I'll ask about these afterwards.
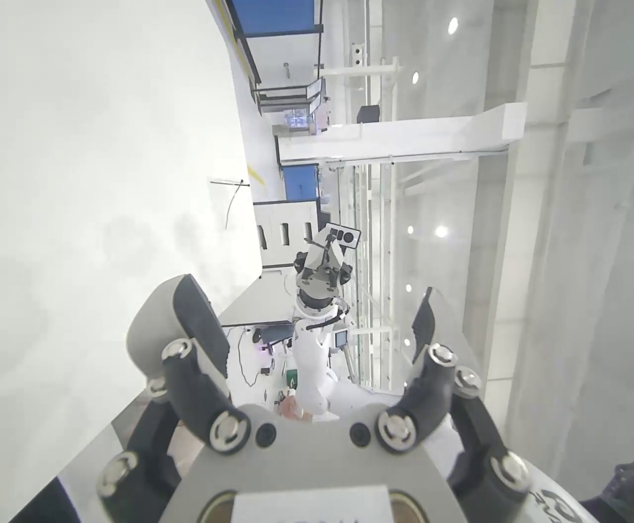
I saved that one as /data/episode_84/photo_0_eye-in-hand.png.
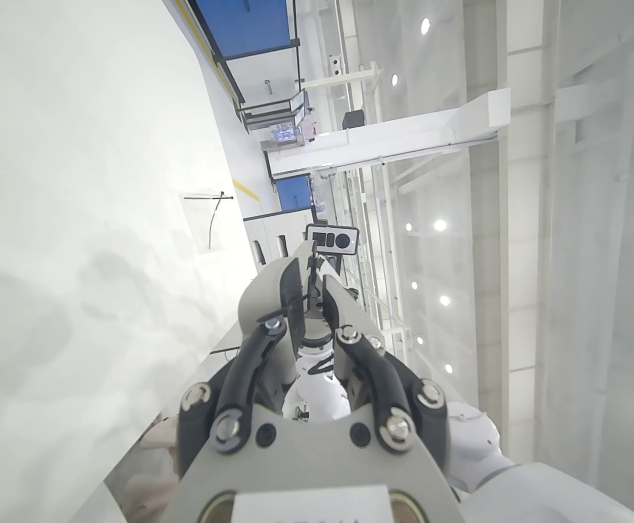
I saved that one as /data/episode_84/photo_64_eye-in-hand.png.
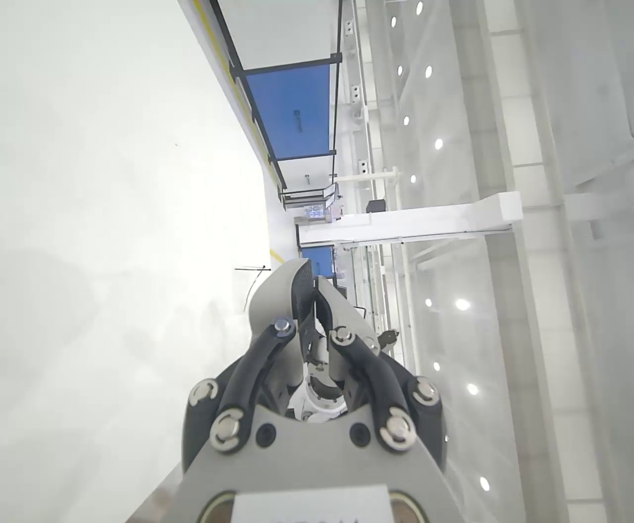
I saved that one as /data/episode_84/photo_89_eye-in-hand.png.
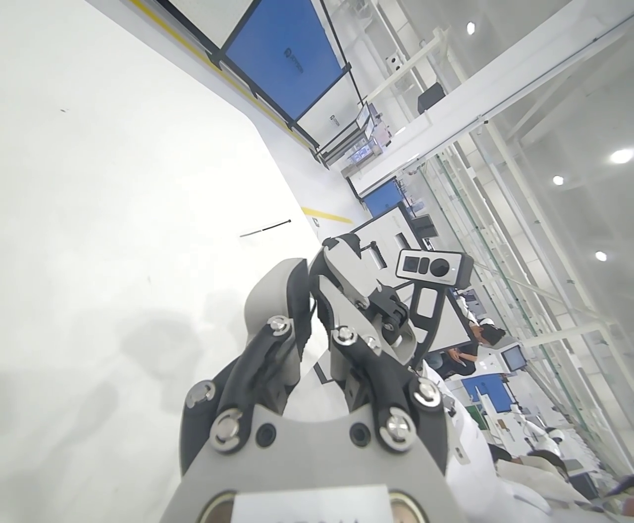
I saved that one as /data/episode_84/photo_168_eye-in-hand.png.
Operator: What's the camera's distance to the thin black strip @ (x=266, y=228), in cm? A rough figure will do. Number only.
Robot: 40
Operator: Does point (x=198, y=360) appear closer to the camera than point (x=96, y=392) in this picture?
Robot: no
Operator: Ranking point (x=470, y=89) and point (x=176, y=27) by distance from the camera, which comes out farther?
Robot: point (x=470, y=89)
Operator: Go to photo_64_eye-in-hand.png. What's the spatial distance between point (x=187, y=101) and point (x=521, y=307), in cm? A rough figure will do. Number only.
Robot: 372
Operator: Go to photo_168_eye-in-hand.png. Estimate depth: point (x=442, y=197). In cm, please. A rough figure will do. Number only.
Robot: 448
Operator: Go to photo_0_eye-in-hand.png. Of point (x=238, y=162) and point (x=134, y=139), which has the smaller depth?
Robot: point (x=134, y=139)
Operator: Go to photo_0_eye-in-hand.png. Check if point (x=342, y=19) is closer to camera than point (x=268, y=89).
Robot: no
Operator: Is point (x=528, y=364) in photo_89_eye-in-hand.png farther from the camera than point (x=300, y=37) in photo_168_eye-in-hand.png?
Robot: yes
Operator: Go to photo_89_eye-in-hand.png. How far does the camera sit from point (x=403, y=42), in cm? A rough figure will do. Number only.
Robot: 473
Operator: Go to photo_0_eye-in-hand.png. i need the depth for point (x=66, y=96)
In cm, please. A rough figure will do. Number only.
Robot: 16
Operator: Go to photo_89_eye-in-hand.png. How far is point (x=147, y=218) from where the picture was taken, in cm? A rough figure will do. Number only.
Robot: 22
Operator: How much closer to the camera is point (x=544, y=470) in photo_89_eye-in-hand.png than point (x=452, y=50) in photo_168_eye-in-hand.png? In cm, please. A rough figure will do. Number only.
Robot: 105
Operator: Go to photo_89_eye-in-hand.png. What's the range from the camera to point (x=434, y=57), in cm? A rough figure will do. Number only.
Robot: 393
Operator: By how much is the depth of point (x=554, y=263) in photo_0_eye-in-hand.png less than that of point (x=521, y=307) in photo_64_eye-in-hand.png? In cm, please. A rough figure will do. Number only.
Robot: 42
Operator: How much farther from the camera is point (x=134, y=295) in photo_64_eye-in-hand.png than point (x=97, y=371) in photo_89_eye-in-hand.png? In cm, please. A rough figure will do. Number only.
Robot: 6
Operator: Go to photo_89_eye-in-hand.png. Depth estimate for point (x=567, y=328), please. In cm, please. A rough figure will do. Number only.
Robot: 236
